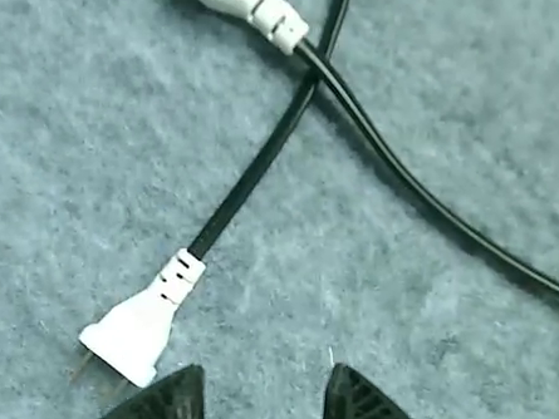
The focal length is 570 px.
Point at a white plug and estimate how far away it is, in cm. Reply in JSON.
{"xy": [131, 336], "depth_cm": 16.0}
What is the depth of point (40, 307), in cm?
17.1
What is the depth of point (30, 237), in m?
0.17
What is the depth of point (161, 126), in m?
0.16
